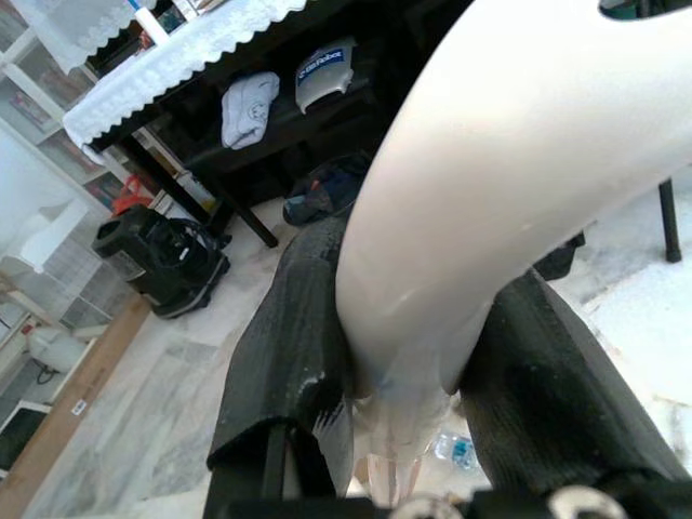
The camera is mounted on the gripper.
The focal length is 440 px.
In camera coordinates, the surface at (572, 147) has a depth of 6.5 centimeters.
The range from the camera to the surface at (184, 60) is 122.7 centimeters.
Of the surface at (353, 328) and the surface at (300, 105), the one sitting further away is the surface at (300, 105).
